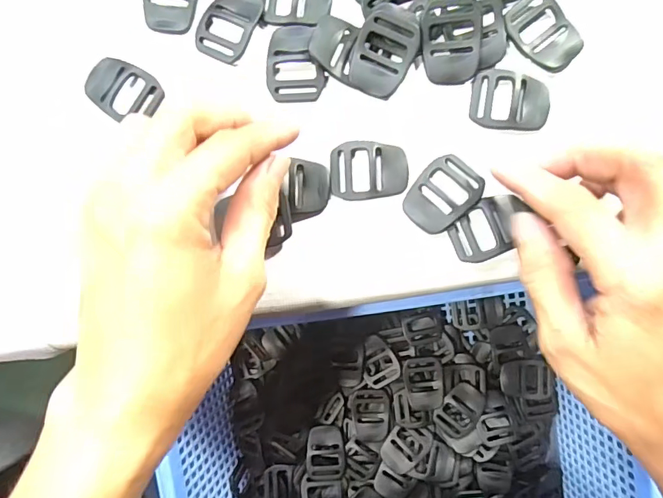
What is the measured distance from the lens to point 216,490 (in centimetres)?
33.9

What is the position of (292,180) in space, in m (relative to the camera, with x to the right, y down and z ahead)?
(-0.019, -0.034, 0.227)

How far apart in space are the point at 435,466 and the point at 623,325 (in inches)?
8.73

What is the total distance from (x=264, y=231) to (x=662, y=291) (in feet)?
0.48

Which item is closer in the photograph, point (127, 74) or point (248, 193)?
point (248, 193)

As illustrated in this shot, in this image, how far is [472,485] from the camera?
1.153ft

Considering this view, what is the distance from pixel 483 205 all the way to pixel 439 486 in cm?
23.3

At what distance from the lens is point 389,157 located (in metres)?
0.23

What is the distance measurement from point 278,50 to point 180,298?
0.477 ft

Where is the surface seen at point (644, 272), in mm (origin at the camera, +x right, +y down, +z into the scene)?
(112, 8, 166)

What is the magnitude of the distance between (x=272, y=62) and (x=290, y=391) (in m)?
0.24

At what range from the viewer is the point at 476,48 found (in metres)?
0.22

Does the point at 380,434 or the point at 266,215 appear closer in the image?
the point at 266,215

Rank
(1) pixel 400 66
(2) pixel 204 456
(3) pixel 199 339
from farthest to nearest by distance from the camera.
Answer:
(2) pixel 204 456, (1) pixel 400 66, (3) pixel 199 339

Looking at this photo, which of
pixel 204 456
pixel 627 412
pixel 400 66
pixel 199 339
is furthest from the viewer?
pixel 204 456

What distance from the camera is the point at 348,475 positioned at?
35.3 centimetres

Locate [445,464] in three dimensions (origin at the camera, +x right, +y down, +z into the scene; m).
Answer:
(0.085, 0.161, 0.345)

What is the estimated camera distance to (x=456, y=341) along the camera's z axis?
35.6 centimetres

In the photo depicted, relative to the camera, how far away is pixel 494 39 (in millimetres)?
228

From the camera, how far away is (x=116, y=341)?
0.502 ft

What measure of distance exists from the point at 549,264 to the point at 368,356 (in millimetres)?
190

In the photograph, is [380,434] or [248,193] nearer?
[248,193]

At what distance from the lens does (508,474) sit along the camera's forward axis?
1.136 feet
